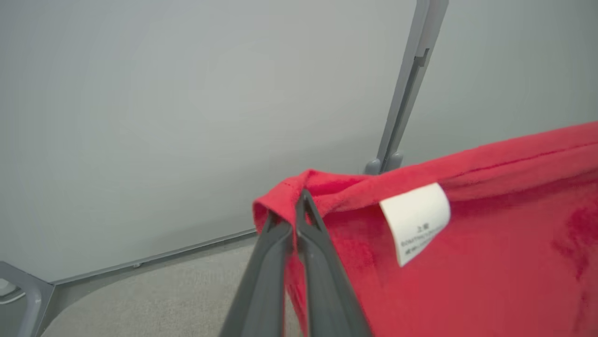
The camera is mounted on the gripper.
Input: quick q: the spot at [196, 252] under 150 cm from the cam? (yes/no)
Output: yes
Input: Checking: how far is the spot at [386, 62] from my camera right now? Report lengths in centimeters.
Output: About 37.1 cm.
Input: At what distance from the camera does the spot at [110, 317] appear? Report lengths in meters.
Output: About 0.269 m.
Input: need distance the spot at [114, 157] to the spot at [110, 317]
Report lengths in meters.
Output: Best guess: 0.230 m.
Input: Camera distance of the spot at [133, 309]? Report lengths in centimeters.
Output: The spot at [133, 309] sits about 27.5 cm away.
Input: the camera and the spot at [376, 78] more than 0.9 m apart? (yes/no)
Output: no
